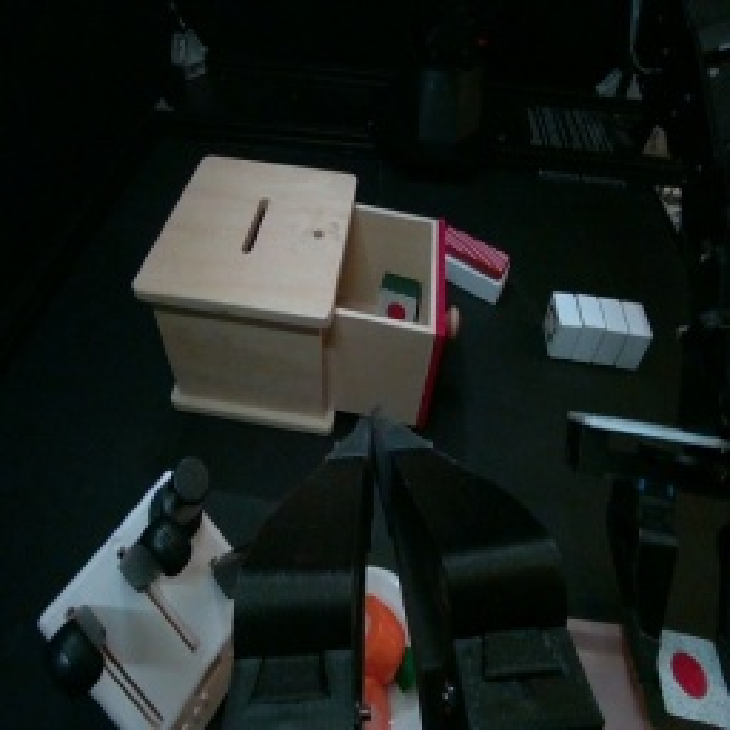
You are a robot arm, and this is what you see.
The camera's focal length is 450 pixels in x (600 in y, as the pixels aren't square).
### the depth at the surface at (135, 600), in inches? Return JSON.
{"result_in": 10.4}

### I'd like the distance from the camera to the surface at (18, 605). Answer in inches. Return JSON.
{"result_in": 13.8}

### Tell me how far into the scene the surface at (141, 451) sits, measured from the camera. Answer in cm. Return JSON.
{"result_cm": 42.7}

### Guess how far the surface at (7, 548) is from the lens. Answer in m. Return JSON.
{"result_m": 0.375}

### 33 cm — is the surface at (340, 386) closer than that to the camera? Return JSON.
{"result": false}

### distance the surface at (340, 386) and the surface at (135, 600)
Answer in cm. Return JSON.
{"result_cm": 21.4}

